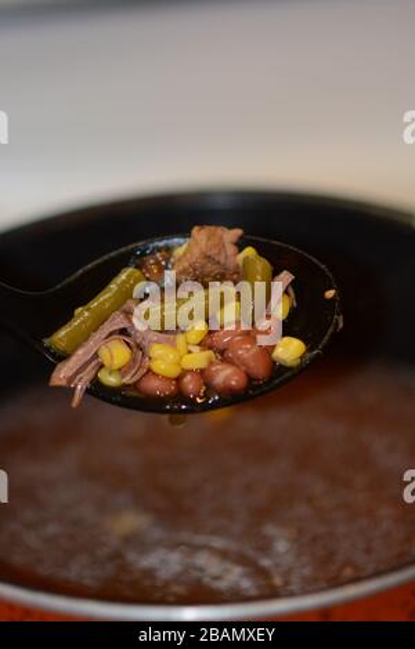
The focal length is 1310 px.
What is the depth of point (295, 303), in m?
0.39
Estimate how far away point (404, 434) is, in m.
0.46
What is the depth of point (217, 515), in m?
0.44
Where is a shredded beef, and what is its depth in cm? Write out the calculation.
Location: (210, 256)
Edge pixels: (177, 278), (242, 234)
Span in the image = sqrt((242 - 177)^2 + (278 - 234)^2) = 78 px
Actual span: about 2.4 cm
Depth = focal length * actual span / span in the image = 1310 * 2.4 / 78 = 40.3 cm
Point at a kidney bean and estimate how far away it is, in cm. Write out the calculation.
Location: (249, 358)
Edge pixels: (231, 341), (270, 374)
Span in the image = sqrt((270 - 231)^2 + (374 - 341)^2) = 51 px
Actual span: about 1.4 cm
Depth = focal length * actual span / span in the image = 1310 * 1.4 / 51 = 36.0 cm
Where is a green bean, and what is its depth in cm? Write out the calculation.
Location: (96, 311)
Edge pixels: (56, 350), (140, 271)
Span in the image = sqrt((140 - 56)^2 + (350 - 271)^2) = 115 px
Actual span: about 3.4 cm
Depth = focal length * actual span / span in the image = 1310 * 3.4 / 115 = 38.7 cm
